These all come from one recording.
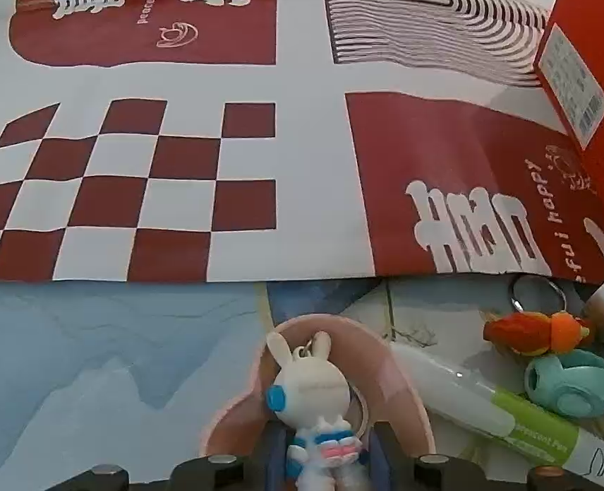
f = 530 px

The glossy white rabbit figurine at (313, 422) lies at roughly 14.3 centimeters from the camera.
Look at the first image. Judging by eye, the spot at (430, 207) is 23.7 centimeters from the camera.
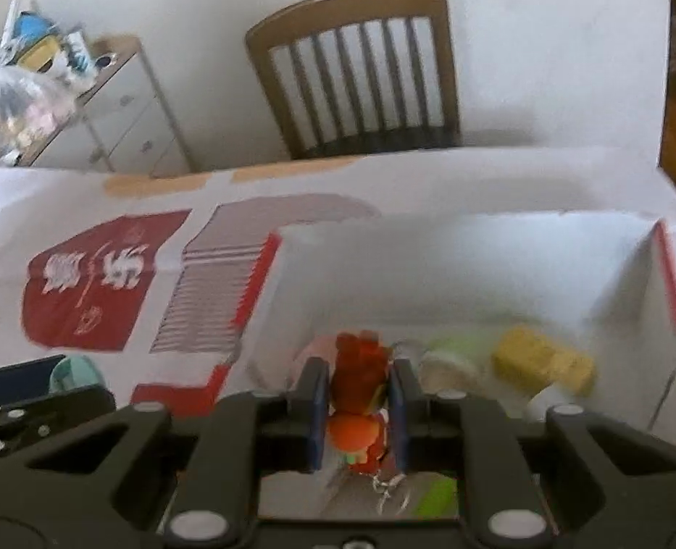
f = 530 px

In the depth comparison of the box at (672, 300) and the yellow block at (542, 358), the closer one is the box.
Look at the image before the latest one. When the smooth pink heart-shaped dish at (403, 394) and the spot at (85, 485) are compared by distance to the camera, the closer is the spot at (85, 485).
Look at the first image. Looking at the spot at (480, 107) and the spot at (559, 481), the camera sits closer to the spot at (559, 481).
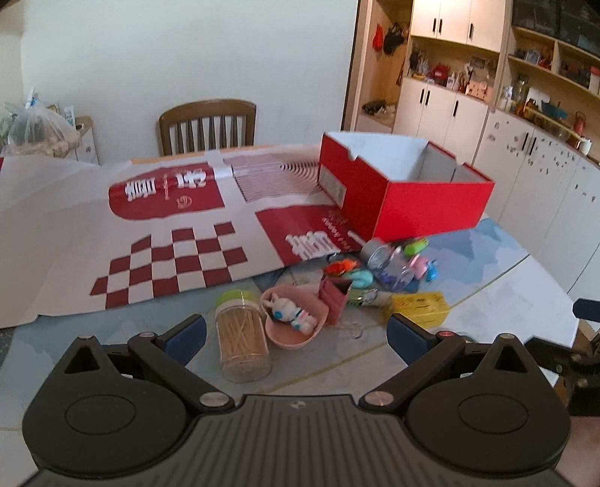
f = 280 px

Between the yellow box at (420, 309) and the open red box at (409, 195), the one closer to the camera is the yellow box.
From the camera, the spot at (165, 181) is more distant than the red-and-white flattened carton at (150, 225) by 9.1 centimeters.
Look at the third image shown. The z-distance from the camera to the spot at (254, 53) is 105.4 centimeters.
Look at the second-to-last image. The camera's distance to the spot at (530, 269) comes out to 37.5 centimeters.
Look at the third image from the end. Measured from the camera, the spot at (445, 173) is 25.6 centimeters away.
